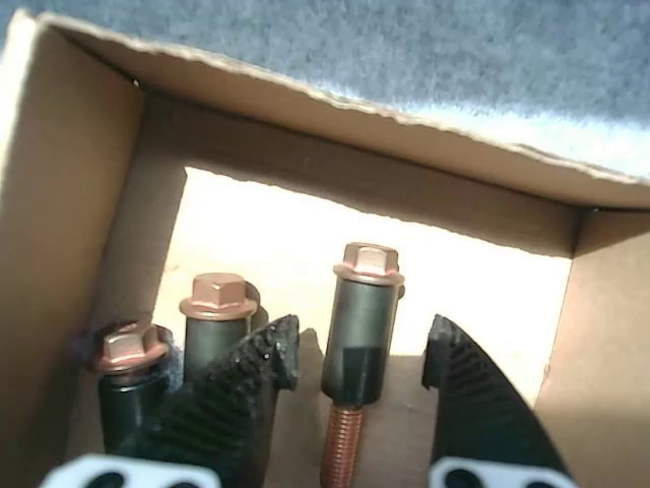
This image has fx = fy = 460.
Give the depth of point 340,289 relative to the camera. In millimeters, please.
Point 340,289 sits about 126 mm away.
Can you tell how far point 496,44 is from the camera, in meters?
It's about 0.143 m away.
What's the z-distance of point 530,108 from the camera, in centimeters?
It's about 14.5 cm away.
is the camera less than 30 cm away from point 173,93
yes
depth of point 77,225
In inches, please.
Close to 4.4 in.
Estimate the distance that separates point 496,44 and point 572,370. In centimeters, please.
About 10.2 cm apart.
